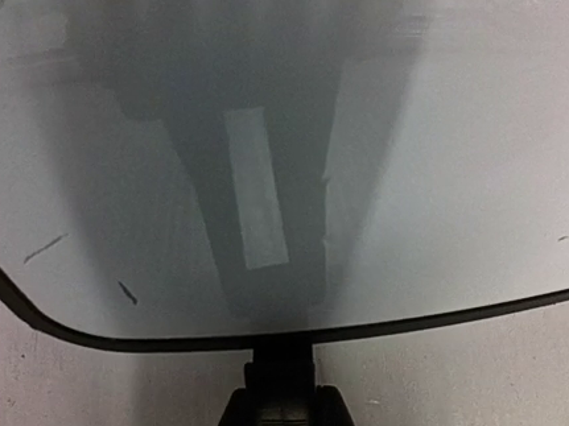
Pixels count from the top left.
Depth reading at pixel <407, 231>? Looks like 66 mm.
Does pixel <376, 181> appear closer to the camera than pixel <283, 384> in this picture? yes
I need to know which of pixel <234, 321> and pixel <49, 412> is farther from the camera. Pixel <49, 412> is the farther one.
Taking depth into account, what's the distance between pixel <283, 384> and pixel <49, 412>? That's roughly 68 mm.
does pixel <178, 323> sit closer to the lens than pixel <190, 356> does yes
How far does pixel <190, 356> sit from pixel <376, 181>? It's about 78 mm.
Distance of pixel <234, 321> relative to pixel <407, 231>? ~38 mm
